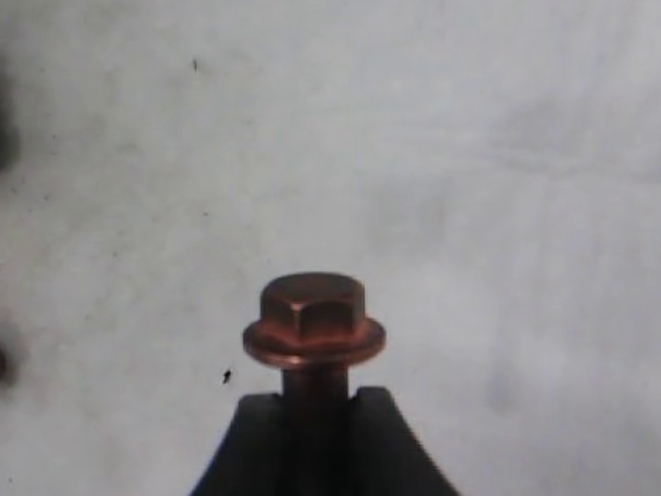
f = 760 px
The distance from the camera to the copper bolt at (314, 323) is 9.6 cm.
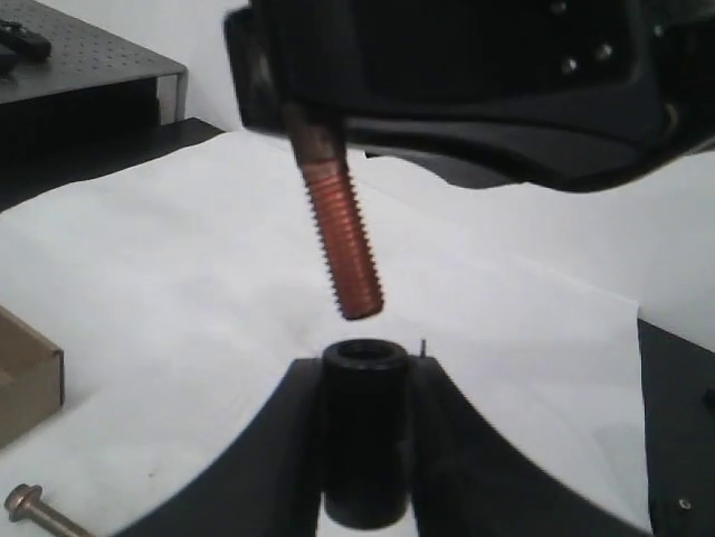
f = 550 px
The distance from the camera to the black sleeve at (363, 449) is 10.6 cm.
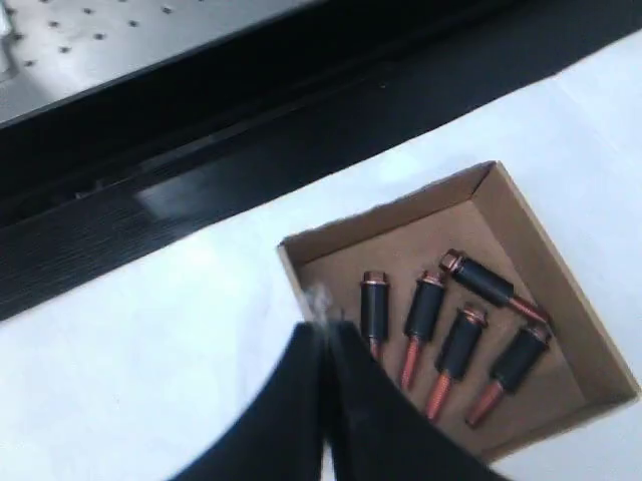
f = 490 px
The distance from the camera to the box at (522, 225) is 31.6 cm.
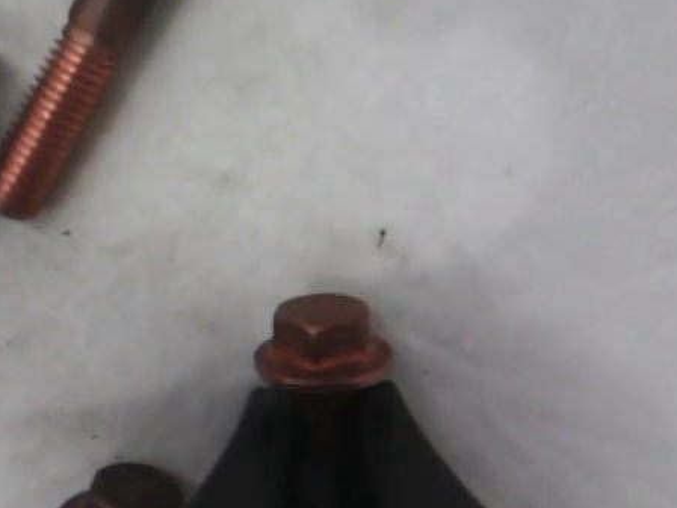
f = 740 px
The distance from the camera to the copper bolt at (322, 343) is 10.3 cm.
